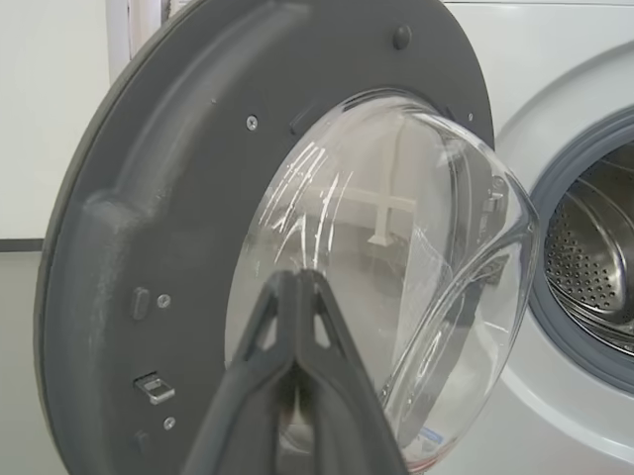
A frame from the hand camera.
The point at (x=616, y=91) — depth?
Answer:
That's 49.3 cm.
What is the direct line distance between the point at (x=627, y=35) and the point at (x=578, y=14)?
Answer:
~5.2 cm
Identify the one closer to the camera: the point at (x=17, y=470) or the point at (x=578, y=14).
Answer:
The point at (x=578, y=14).
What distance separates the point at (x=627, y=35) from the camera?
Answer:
It's roughly 46.5 cm from the lens.
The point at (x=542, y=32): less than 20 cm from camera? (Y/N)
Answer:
N
